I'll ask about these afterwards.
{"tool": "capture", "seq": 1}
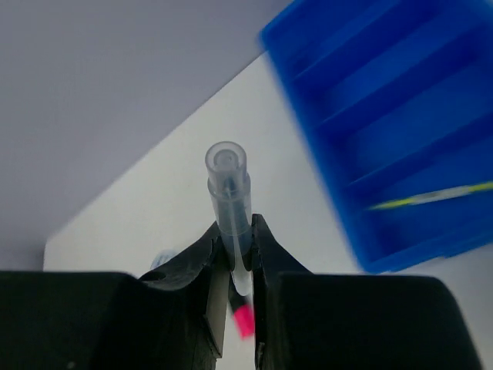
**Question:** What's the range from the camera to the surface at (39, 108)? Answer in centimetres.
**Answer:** Roughly 50.4 centimeters from the viewpoint.

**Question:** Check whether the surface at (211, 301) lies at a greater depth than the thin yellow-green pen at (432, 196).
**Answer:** no

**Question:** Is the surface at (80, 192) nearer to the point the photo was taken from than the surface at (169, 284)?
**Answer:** no

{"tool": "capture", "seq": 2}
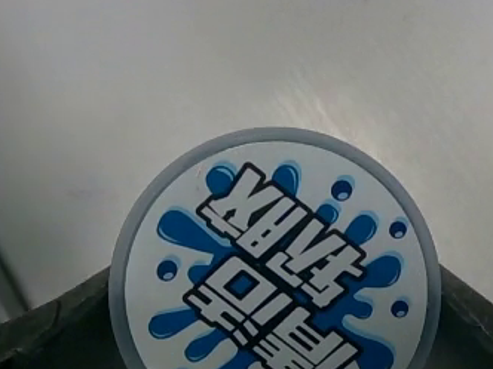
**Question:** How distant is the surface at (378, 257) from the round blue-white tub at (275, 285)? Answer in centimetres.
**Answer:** My estimate is 2.0 centimeters.

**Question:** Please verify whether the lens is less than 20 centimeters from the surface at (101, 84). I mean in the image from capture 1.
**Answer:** no

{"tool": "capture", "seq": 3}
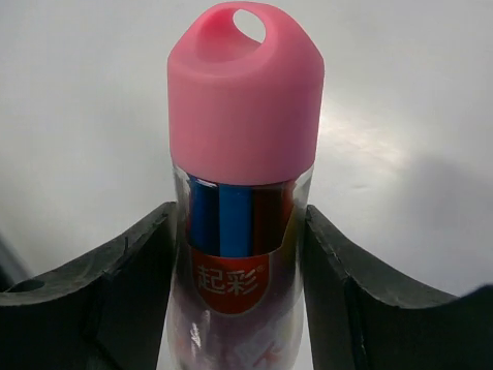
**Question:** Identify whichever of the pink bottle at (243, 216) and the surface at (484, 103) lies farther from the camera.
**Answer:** That's the surface at (484, 103).

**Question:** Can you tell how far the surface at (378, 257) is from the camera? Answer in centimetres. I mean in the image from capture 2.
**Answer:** Depth: 10.7 centimeters.

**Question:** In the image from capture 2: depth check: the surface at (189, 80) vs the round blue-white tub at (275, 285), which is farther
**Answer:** Farther: the surface at (189, 80)

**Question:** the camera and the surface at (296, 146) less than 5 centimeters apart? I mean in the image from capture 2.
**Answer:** no

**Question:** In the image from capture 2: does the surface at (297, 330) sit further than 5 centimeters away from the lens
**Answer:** yes

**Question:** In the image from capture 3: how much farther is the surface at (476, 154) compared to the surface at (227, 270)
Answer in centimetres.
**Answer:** 13.4 centimeters farther.

